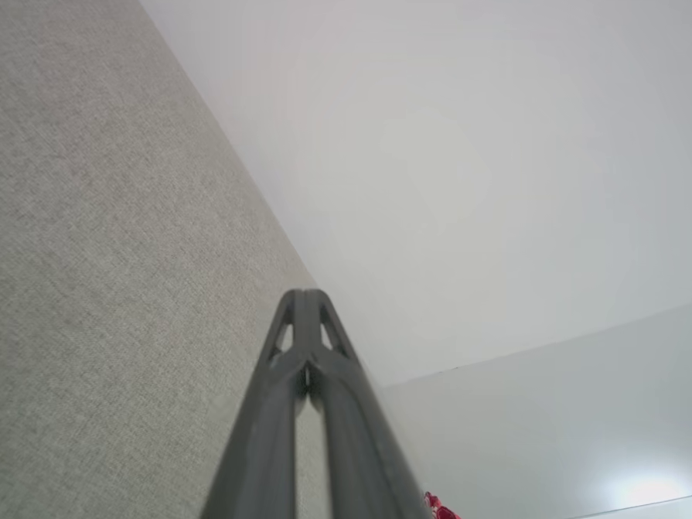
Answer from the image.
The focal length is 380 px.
<question>how far away is pixel [407, 115] from pixel [256, 18]
[centimetres]</question>
<answer>24.0</answer>
<question>how far away is pixel [113, 104] from pixel [438, 1]
[centimetres]</question>
<answer>39.7</answer>
<question>how far away is pixel [223, 66] from pixel [228, 157]
[centimetres]</question>
<answer>20.5</answer>
